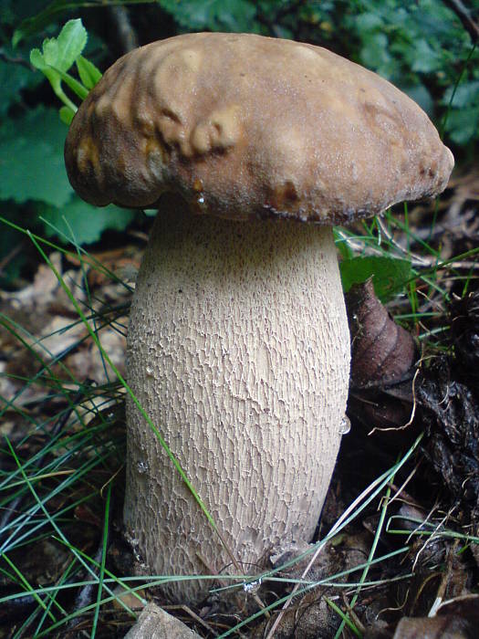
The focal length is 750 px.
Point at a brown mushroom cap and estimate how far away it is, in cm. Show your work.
Location: (251, 131)
Endpoints: (73, 120), (451, 153)
Size in the image = sqrt((451 - 73)^2 + (153 - 120)^2) = 379 px
Real size ≈ 8.4 cm
Distance from the camera = focal length * real size / size in the image = 750 * 8.4 / 379 = 16.6 cm
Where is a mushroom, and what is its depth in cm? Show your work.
Location: (243, 275)
Endpoints: (197, 599), (261, 37)
Size in the image = sqrt((261 - 197)^2 + (599 - 37)^2) = 566 px
Real size ≈ 14.1 cm
Distance from the camera = focal length * real size / size in the image = 750 * 14.1 / 566 = 18.7 cm
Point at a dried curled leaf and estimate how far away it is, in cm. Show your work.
Location: (376, 340)
Endpoints: (359, 284), (389, 384)
Size in the image = sqrt((389 - 359)^2 + (384 - 284)^2) = 104 px
Real size ≈ 3.1 cm
Distance from the camera = focal length * real size / size in the image = 750 * 3.1 / 104 = 22.4 cm
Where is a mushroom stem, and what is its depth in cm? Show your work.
Location: (234, 389)
Endpoints: (198, 600), (253, 222)
Size in the image = sqrt((253 - 198)^2 + (600 - 222)^2) = 382 px
Real size ≈ 9.8 cm
Distance from the camera = focal length * real size / size in the image = 750 * 9.8 / 382 = 19.2 cm
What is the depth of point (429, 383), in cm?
21.4
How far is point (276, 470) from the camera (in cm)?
19.4
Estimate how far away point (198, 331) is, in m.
0.187
